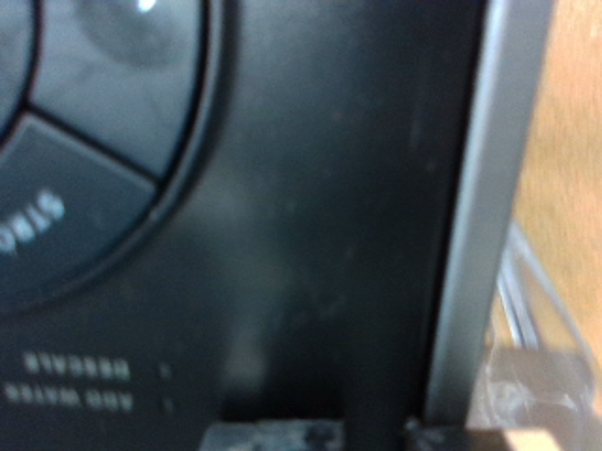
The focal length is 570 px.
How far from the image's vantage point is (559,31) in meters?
0.330

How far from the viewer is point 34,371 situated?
64mm

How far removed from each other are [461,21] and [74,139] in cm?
3.4

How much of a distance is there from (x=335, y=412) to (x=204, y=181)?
3.1 cm

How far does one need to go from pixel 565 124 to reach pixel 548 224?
6.8 centimetres

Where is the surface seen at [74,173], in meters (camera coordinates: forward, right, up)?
(0.052, -0.021, 0.005)

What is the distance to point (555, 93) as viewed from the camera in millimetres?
346

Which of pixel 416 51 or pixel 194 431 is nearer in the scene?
pixel 416 51

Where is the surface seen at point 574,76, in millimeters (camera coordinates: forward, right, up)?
(340, 155, 87)

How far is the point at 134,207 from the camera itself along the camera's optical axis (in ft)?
0.174

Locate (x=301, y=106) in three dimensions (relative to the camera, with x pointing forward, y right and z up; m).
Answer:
(0.048, -0.001, 0.010)

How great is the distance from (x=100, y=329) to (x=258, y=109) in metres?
0.030

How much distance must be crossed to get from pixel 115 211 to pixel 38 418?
0.101ft

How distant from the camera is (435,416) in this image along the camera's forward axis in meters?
0.065

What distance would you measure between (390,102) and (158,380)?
0.039 metres

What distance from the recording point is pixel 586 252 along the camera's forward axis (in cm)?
39.1

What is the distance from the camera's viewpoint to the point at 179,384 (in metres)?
0.064

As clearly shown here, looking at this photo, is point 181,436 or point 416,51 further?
point 181,436

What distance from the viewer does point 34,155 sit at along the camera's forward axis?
0.051 meters

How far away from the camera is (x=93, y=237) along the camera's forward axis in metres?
0.055
